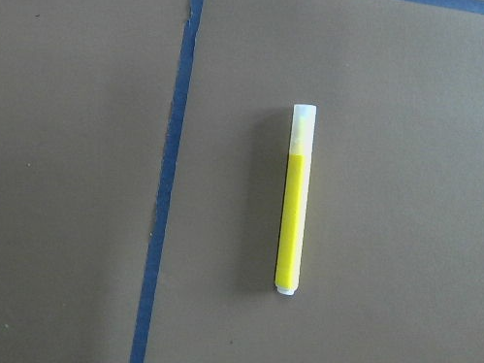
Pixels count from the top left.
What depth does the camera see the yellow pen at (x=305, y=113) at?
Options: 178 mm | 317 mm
317 mm
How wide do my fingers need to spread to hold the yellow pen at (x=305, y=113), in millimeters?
16 mm
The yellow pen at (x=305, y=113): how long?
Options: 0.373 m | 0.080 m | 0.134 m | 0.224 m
0.134 m
